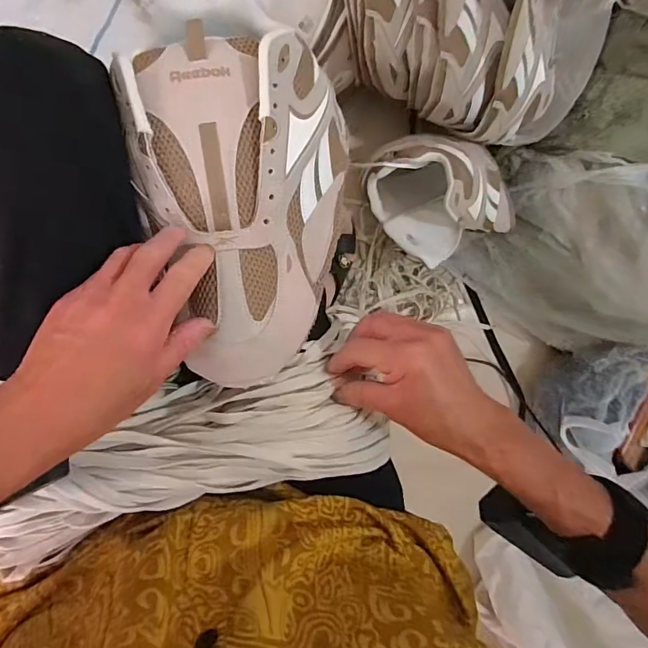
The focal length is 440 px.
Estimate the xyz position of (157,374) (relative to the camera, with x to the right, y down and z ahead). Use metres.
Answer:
(-0.092, 0.026, 0.242)

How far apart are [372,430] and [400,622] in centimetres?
12.0

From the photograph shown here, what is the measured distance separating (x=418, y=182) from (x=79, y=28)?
20.54 inches

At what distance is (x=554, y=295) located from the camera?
2.253 feet

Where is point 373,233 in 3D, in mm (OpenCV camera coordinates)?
(76, -148, 695)

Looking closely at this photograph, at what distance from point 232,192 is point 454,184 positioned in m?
0.38

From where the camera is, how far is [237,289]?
27.7 centimetres

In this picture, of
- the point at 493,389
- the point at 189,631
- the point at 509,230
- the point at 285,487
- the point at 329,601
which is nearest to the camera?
the point at 189,631

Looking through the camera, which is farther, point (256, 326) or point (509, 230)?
point (509, 230)

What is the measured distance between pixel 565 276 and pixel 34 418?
67.5 centimetres

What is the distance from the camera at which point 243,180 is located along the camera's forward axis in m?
0.28

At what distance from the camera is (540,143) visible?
0.64m

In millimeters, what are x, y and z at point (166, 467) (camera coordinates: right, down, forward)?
(-102, 90, 290)

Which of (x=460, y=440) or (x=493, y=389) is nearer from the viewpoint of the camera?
(x=460, y=440)

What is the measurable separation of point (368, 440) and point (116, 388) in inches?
7.33

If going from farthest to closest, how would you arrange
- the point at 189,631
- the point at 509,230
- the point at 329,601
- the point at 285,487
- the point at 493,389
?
the point at 493,389 > the point at 509,230 > the point at 285,487 > the point at 329,601 > the point at 189,631

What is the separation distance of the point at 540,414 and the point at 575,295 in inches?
7.84

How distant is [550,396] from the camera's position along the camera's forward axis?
0.73 metres

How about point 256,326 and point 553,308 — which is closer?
point 256,326

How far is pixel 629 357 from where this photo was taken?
0.68 meters

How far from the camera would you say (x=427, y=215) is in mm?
672

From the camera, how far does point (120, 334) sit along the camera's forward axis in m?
0.22

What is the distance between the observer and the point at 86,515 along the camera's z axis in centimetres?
28.9
